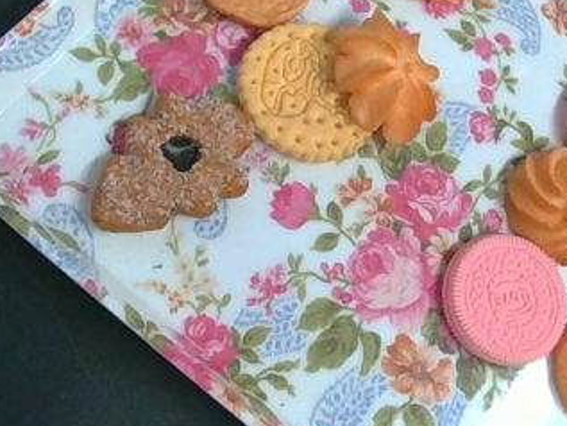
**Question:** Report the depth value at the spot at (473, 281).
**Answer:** 254 mm from the camera.

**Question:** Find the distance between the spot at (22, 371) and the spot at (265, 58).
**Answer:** It comes to 122 mm.

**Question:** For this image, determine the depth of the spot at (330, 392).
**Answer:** That's 237 mm.

